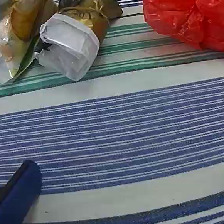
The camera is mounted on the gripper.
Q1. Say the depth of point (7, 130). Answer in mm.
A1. 134 millimetres

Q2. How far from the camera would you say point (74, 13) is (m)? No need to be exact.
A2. 0.14 metres

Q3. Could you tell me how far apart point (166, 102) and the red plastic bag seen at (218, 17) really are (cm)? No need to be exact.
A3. 6 centimetres

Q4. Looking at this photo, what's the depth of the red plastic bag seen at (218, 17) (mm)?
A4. 123 millimetres

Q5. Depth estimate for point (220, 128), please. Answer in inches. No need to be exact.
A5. 5 inches

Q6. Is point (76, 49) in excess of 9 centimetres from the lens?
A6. Yes

